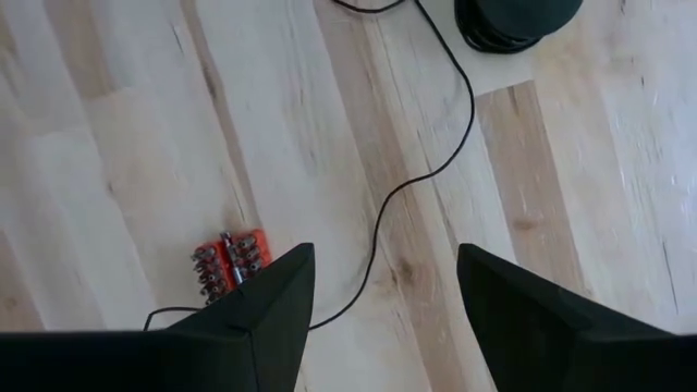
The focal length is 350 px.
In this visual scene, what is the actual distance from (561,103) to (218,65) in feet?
0.795

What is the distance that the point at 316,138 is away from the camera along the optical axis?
249 mm

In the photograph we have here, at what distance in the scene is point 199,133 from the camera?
0.818 ft

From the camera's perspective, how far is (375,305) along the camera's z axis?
0.860 ft

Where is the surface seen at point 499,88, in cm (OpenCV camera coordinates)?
(10.1, -7.6, 24.5)

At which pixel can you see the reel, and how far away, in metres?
(512,22), 0.210 metres

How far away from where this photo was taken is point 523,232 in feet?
0.839

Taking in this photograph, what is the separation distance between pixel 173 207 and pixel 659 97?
0.356 m

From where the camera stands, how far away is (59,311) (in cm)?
26.3

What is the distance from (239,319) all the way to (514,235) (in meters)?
0.239

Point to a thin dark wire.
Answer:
(439, 170)

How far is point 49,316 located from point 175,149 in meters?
0.162

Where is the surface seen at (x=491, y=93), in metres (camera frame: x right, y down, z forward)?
(0.096, -0.073, 0.246)

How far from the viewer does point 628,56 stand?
0.797 feet

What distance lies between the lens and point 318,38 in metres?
0.242

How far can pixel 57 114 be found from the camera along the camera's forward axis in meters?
0.249
